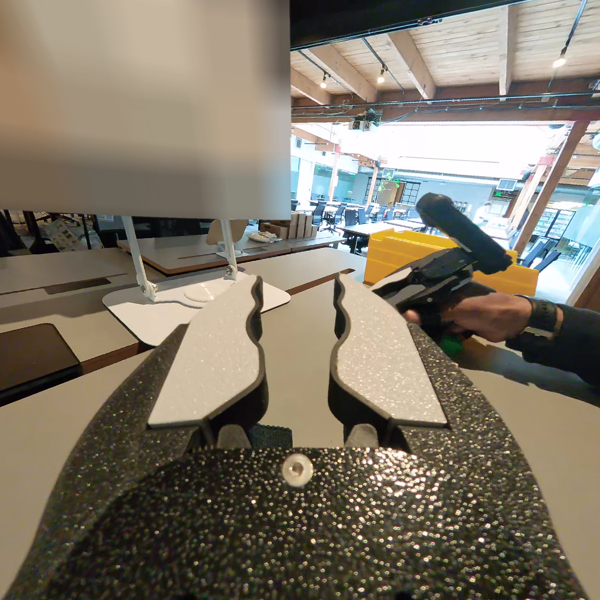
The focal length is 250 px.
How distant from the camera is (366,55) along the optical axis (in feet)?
13.792

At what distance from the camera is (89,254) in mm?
1737

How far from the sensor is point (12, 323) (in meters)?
0.267

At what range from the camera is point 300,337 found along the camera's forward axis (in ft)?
1.038

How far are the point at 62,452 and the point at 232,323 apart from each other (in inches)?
6.61

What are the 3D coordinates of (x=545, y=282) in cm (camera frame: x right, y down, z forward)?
(374.2, -26.9, 383.2)

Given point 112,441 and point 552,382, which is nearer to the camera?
point 112,441

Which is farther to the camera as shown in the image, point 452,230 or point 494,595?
point 452,230

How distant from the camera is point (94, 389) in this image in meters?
0.206

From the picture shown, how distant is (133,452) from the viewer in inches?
2.20

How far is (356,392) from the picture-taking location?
2.73 inches

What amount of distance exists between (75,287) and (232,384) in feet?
5.514

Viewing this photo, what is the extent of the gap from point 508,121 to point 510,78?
60.3cm

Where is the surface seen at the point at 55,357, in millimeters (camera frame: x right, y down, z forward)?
(-224, 53, 231)

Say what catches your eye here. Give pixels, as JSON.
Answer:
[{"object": "yellow bin", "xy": [406, 256]}]

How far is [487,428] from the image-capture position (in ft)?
0.202

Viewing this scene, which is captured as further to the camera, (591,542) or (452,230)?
(452,230)

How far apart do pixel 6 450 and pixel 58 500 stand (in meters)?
0.182
